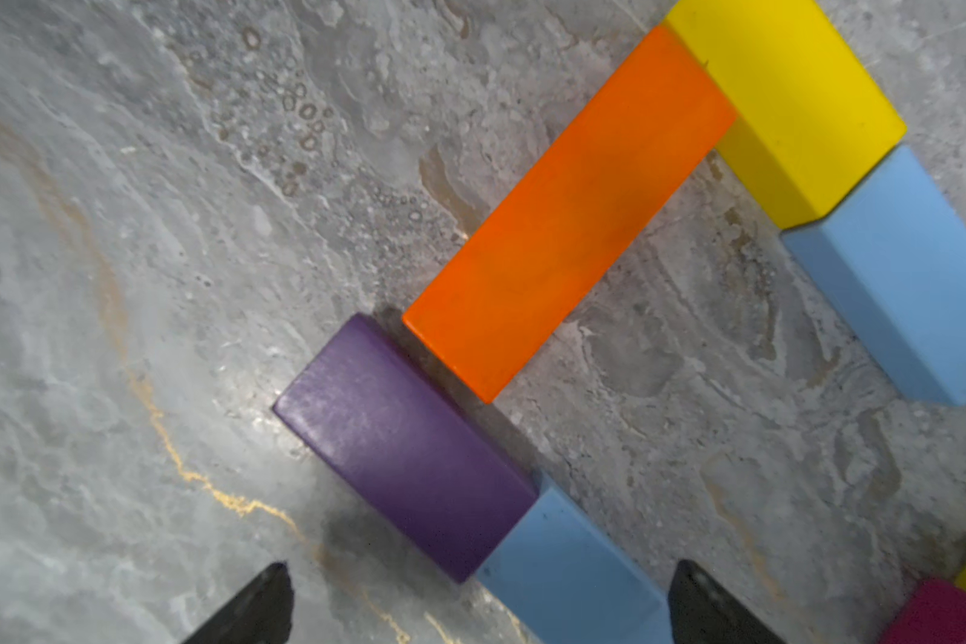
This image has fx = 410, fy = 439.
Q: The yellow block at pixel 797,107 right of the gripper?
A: yes
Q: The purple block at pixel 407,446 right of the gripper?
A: no
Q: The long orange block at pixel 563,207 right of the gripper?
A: yes
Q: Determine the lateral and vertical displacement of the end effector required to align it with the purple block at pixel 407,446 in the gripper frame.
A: left: 0.8 in; up: 1.1 in
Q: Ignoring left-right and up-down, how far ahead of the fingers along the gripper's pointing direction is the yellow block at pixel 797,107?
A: 2.0 in
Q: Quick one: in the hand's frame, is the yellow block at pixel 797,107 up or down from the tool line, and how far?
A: up: 3.7 in
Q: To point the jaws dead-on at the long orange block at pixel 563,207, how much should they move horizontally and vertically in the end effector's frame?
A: right: 0.7 in; up: 2.9 in
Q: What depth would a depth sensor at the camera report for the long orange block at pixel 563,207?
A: 3.8 in
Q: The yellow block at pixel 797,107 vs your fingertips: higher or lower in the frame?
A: higher
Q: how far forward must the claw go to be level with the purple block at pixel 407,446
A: 0.6 in
